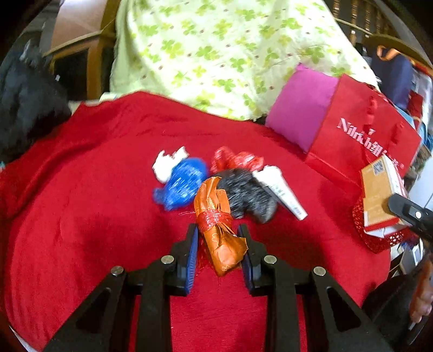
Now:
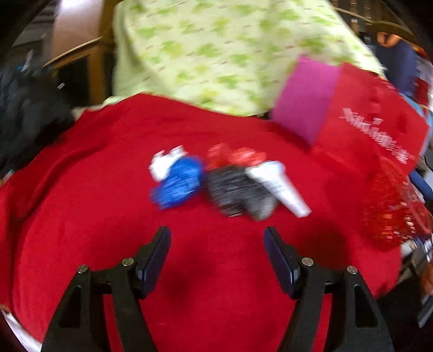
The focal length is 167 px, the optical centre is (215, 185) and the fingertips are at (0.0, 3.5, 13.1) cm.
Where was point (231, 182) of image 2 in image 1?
[235, 185]
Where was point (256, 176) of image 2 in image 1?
[260, 180]
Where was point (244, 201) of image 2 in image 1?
[247, 204]
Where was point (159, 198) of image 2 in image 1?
[165, 199]
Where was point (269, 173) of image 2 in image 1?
[272, 177]
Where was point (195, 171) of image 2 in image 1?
[201, 172]
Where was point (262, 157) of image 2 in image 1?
[262, 162]
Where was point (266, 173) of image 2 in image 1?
[270, 178]
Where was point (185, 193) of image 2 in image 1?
[192, 194]
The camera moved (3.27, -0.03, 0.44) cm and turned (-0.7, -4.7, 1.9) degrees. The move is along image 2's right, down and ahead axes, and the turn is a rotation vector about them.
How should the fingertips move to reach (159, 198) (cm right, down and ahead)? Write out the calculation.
Same point in image 1: (165, 199)
Lens distortion: small
With the camera's turn undone = (165, 199) rotated by (0.7, 4.7, -1.9) degrees = (180, 198)
Shift in x = 180 - 159 = 21 px
Pixels from centre = 180 - 215 = -35 px
Depth = (focal length · move right - pixels from centre · move ahead) / shift = (167 · 3.27 - (-35) · 0.44) / 21 = (546.09 - (-15.4)) / 21 = 561.49 / 21 = 26.7 cm
Right of the camera ≈ -9.4 cm
Down from the camera ≈ 2.2 cm
Offset = (right, down, depth) - fingertips = (-9.4, 2.2, 26.7) - (0.0, 3.5, 13.1) = (-9.4, -1.3, 13.6) cm
Would closing now pinch that exact spot? no
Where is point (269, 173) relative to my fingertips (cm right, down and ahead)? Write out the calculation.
Same point in image 1: (272, 177)
Lens distortion: too large to triangulate
Depth ≈ 26.1 cm
Right of the camera ≈ 8.7 cm
Down from the camera ≈ -2.0 cm
Offset = (right, down, depth) - fingertips = (8.7, -2.0, 26.1) - (0.0, 3.5, 13.1) = (8.7, -5.5, 13.0) cm
Would closing now pinch that exact spot? no
